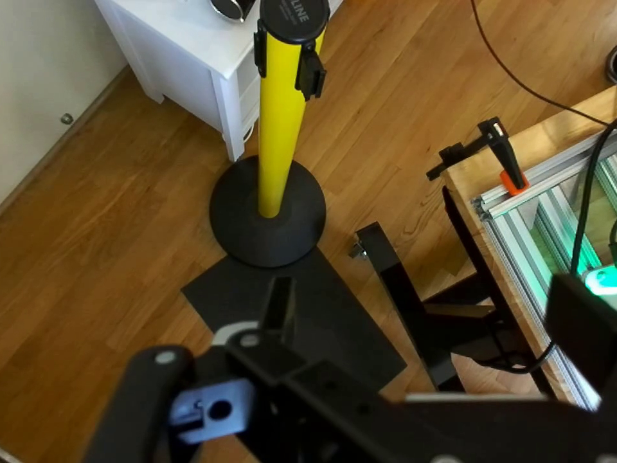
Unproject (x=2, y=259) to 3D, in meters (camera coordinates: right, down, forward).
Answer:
(-0.859, 0.079, 1.375)

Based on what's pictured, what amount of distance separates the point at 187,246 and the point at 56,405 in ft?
1.824

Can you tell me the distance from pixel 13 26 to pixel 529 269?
1.119 m

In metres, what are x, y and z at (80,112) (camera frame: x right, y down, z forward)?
(-0.668, -0.350, 1.425)

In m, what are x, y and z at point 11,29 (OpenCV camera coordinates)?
(-0.625, -0.428, 1.036)

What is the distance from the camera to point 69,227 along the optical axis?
1.402m

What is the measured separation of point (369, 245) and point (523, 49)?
3.059 ft

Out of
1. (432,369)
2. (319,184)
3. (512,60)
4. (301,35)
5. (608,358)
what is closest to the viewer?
(608,358)

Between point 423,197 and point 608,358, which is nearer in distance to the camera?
point 608,358

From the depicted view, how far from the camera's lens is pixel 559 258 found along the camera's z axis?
2.054 feet

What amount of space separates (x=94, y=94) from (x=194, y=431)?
1523 mm

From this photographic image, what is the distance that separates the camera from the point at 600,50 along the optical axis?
64.77 inches

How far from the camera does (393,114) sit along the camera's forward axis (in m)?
1.535

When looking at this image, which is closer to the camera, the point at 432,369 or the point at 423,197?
the point at 432,369

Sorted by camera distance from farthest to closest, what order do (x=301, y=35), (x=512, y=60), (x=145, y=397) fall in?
(x=512, y=60) → (x=301, y=35) → (x=145, y=397)

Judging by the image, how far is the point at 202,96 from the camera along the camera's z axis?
1.117 meters

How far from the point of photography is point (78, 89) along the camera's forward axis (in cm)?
135.3

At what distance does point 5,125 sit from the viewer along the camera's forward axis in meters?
1.198

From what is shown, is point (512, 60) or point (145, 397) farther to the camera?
point (512, 60)

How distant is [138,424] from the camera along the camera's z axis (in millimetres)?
88

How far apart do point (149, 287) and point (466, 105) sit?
3.829 feet

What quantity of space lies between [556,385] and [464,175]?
1.051 feet

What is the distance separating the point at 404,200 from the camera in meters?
1.508
